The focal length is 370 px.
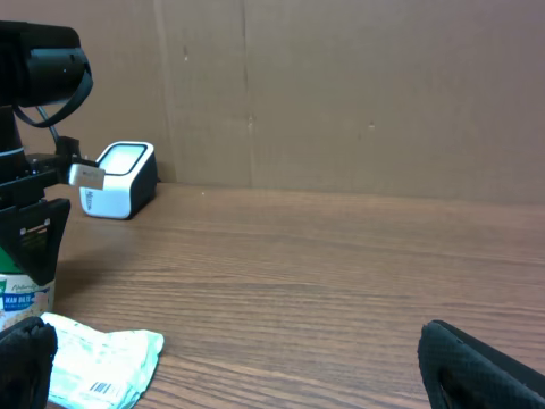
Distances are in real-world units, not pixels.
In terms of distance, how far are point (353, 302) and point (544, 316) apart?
177 mm

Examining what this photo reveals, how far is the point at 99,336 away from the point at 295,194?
0.396 meters

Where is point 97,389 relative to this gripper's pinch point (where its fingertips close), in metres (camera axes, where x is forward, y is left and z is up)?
(0.174, 0.125, -0.106)

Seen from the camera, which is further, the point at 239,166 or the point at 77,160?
the point at 239,166

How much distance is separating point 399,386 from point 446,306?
4.74 inches

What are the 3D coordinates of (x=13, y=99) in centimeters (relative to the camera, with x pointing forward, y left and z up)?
(28.8, 21.6, 8.8)

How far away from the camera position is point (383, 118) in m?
0.569

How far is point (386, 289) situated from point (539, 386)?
1.146ft

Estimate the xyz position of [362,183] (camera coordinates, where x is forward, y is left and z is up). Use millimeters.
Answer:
(620, -147, 35)

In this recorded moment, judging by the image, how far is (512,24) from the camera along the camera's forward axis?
49.1 cm

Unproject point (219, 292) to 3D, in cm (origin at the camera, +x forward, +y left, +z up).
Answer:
(39.9, 5.8, -9.6)

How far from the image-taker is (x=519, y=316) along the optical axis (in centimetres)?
36.9

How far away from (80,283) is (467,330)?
1.333 feet

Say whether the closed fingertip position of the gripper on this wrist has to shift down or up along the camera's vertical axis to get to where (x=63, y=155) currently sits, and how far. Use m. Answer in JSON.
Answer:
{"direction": "up", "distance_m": 0.084}

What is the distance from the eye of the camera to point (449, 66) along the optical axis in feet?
1.719

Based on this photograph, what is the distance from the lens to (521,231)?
0.513 metres

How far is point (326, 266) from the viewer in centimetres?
44.1

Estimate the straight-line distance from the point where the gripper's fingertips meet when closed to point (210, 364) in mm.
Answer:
245

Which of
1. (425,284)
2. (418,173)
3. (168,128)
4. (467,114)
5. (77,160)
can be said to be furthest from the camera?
(168,128)

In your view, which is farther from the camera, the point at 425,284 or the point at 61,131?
the point at 61,131

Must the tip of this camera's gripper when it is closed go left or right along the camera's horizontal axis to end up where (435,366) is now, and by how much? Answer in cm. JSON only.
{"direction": "right", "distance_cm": 4.7}

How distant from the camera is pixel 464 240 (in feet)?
1.617

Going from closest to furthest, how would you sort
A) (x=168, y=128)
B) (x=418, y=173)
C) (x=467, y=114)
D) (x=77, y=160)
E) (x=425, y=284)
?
(x=77, y=160) < (x=425, y=284) < (x=467, y=114) < (x=418, y=173) < (x=168, y=128)

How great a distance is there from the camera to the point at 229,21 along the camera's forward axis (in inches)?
21.67

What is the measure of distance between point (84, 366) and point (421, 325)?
29.9 cm

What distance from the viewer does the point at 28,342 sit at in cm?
7.7

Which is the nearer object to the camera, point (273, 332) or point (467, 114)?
point (273, 332)
